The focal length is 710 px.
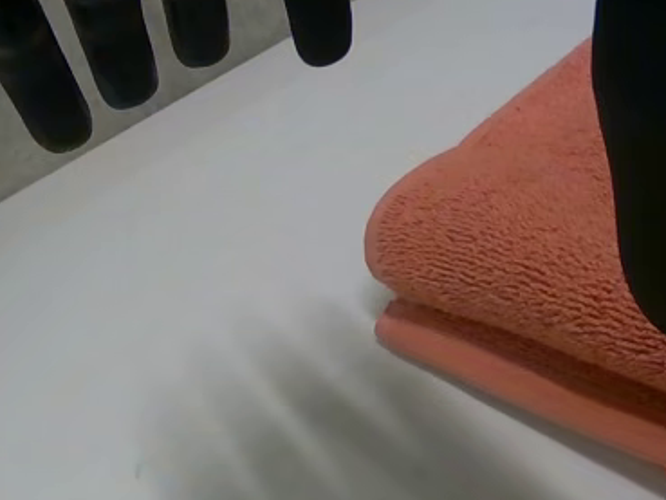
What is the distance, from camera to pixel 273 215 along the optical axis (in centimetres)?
39.5

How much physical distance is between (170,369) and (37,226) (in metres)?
0.31

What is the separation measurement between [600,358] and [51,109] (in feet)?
0.47

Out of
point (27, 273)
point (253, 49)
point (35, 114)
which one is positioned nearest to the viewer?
point (35, 114)

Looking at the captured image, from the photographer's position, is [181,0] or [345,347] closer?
[181,0]

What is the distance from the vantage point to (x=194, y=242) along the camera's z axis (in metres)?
0.41

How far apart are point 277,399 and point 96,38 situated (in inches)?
6.26

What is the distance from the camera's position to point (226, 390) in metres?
0.28

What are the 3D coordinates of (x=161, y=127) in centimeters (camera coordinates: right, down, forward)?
(-16.2, -11.6, 67.0)

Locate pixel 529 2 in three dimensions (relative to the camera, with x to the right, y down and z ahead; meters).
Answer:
(0.144, -0.181, 0.525)

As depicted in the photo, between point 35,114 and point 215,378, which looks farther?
point 215,378

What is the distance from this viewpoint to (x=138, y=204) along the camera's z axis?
50.4 cm

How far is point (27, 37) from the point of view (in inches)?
4.87

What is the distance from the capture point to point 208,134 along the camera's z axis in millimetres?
580

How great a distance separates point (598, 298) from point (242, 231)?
0.798 ft

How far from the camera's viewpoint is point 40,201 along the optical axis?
63.2 cm

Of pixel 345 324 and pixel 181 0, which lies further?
pixel 345 324

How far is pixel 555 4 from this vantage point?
1.637 feet

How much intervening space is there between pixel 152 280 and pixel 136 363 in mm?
76

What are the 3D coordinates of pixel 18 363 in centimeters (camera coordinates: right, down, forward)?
(-16.5, 6.0, 36.7)

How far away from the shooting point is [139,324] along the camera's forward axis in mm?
353

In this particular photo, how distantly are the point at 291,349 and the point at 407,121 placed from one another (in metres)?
0.20

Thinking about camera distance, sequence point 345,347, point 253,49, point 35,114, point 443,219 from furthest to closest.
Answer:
point 253,49 → point 345,347 → point 443,219 → point 35,114
